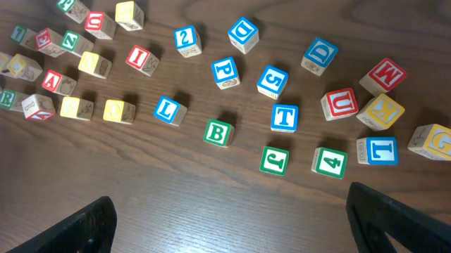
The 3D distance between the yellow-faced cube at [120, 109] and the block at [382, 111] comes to 33.2 cm.
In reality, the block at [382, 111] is 3.8 cm wide.
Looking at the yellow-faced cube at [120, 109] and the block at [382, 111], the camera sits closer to the block.
